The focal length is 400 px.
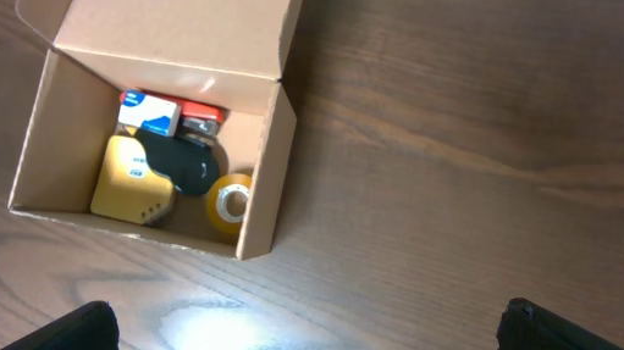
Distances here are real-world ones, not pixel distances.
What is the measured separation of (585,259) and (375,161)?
20.0cm

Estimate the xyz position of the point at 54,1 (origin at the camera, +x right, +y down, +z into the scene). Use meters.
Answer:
(-0.204, -0.137, 0.310)

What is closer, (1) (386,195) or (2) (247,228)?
(2) (247,228)

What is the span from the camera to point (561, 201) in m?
0.354

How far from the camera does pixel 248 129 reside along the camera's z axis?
0.390m

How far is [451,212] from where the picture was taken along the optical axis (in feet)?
1.188

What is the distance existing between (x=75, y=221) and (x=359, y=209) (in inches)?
9.48

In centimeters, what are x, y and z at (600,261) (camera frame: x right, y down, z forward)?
(25.0, 7.5, 34.3)

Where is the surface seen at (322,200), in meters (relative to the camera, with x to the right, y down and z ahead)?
(0.010, 0.025, 0.375)

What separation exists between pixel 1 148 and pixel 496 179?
0.506 meters

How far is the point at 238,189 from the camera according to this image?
365mm

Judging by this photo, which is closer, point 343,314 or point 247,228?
point 247,228

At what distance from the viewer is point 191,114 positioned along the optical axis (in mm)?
374

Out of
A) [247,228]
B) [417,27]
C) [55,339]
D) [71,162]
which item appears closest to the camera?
[55,339]

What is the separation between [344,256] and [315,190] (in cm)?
6.7

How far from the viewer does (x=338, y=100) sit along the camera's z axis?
38.8 cm

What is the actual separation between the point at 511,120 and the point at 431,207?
0.110 metres

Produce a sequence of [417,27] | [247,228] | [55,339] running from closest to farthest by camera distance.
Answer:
1. [55,339]
2. [247,228]
3. [417,27]

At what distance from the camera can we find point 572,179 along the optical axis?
0.356 meters

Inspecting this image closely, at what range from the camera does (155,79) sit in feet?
1.127

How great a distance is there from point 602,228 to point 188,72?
14.77 inches

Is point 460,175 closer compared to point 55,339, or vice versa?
point 55,339

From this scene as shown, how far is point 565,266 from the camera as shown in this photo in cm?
34.6
